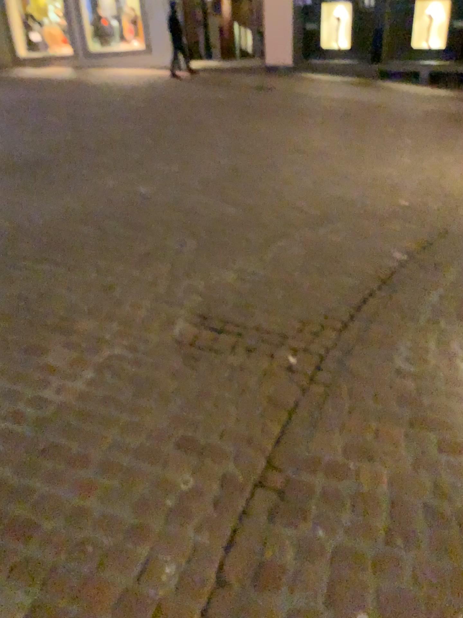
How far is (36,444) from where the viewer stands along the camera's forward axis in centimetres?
176

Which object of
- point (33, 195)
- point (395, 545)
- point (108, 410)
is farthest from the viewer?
point (33, 195)

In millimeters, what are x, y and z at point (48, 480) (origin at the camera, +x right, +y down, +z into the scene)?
(-568, 555, 1611)

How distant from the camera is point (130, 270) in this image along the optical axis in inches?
123

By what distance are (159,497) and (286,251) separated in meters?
2.26

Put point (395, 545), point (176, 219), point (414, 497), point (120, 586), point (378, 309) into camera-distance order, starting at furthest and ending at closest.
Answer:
point (176, 219) > point (378, 309) > point (414, 497) > point (395, 545) > point (120, 586)

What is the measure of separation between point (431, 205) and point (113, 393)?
3.72m

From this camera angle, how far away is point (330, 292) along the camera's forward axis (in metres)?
2.97

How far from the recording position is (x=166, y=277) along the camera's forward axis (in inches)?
120

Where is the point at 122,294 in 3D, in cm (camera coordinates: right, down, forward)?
(-59, -4, 282)

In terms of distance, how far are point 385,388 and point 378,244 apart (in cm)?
190

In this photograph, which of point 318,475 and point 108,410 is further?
point 108,410

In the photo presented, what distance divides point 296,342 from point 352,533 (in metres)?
1.10

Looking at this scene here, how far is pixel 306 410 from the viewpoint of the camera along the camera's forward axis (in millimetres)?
1961

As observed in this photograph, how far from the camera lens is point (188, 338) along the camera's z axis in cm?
244

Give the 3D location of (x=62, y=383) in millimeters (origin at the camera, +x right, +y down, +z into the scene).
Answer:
(-671, 326, 2066)

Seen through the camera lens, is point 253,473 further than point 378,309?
No

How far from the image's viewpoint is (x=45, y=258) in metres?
3.28

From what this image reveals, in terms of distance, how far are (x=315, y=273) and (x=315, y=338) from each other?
0.82m

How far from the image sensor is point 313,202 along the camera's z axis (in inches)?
180

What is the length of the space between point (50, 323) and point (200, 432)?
1080 mm

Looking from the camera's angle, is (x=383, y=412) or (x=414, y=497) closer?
(x=414, y=497)

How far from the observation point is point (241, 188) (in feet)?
15.9
